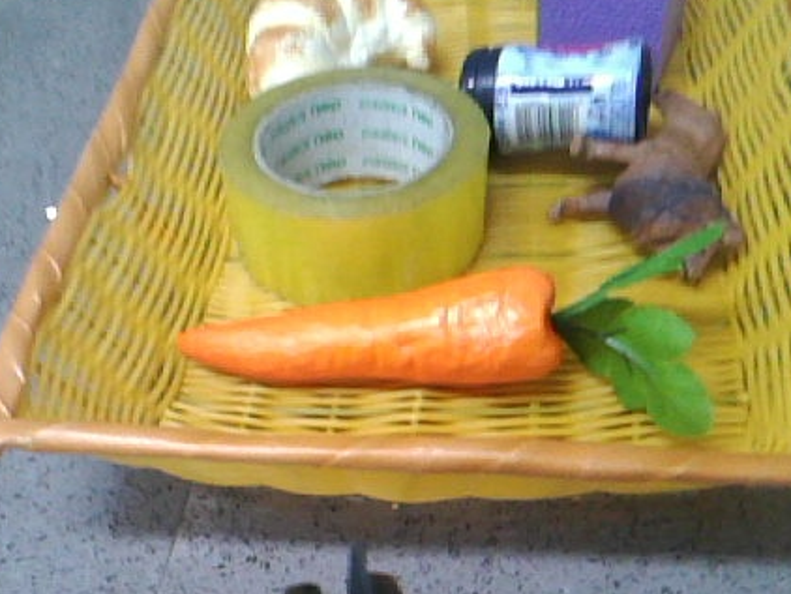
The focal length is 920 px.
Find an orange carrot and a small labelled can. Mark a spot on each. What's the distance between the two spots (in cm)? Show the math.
Orange carrot: pixel (475, 328), depth ≈ 31.7 cm
Small labelled can: pixel (542, 98), depth ≈ 39.9 cm
Gap across the image ≈ 11.3 cm
Depth gap = 39.9 − 31.7 = 8.2 cm
Total distance = √(gap across the image² + depth gap²) = √(11.3² + 8.2²) = 14.0 cm
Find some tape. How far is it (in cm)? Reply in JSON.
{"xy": [355, 167], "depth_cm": 43.1}
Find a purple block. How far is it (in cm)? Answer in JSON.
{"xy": [587, 8], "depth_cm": 42.6}
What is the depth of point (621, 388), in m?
0.327
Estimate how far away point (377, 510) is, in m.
0.327
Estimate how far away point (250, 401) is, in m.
0.346
